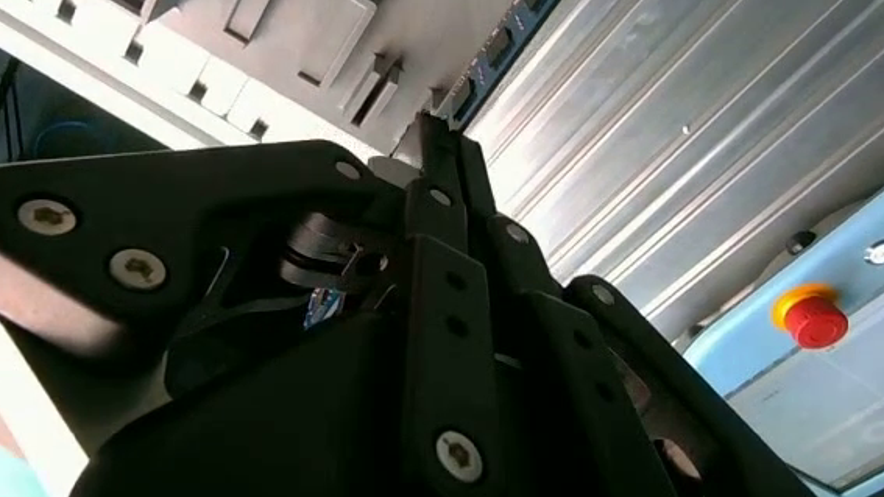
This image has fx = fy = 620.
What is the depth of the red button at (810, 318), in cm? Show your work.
Actual size ≈ 3.0 cm
Opposite edges: (795, 303), (835, 342)
Size in pixels = √((835 - 795)² + (342 - 303)²) = 56 px
Depth = focal length × actual size / size in pixels = 620 × 3.0 / 56 = 33.2 cm
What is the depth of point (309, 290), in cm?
11.5
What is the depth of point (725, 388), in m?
0.391
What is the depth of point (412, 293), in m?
0.088
